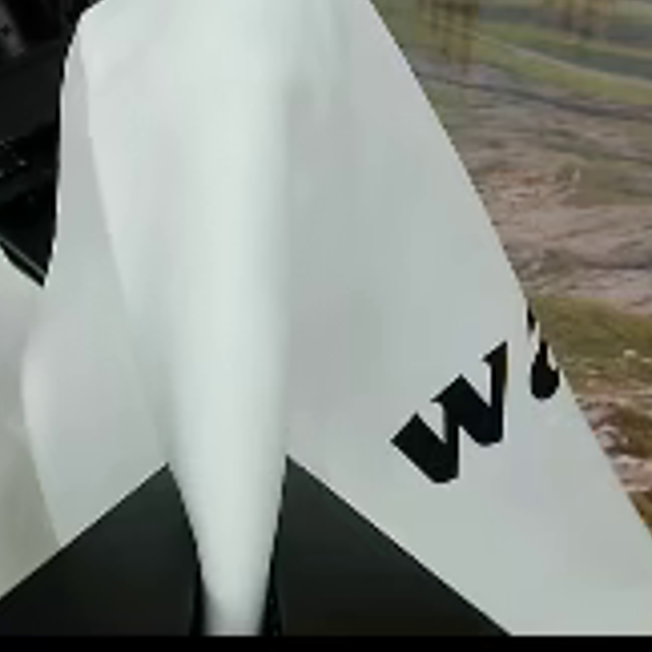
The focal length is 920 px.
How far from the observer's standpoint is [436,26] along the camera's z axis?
690mm

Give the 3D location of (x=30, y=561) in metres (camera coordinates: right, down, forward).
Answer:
(-0.136, 0.109, 0.413)

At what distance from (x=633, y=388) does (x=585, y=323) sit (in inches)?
1.80

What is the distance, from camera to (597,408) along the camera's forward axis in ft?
1.507

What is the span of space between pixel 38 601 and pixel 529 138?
1.729ft

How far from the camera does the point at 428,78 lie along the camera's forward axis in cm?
65.1

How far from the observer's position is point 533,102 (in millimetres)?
621

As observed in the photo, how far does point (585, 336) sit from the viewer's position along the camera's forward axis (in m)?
0.490

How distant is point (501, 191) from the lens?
1.868 ft

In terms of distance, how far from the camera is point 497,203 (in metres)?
0.563

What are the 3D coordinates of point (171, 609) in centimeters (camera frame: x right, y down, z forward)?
(-2.1, 3.9, 12.3)

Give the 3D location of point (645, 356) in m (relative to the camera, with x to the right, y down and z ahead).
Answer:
(0.158, 0.015, 0.478)

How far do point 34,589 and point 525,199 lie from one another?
0.479m

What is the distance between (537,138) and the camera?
1.958 feet

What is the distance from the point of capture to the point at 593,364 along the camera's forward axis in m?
0.478

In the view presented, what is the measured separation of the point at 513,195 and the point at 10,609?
483mm
